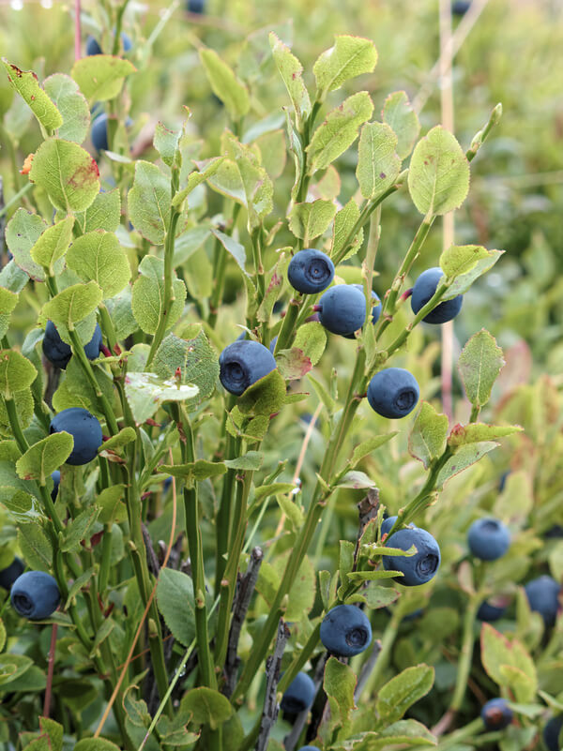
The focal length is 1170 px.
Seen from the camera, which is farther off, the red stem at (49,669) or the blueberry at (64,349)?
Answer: the red stem
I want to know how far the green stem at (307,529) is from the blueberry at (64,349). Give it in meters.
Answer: 0.043 meters
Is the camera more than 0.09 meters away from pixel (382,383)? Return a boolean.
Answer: true
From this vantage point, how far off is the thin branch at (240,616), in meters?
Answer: 0.174 meters
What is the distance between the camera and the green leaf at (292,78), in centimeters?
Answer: 15.4 centimeters
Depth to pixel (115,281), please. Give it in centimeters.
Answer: 15.4 centimeters
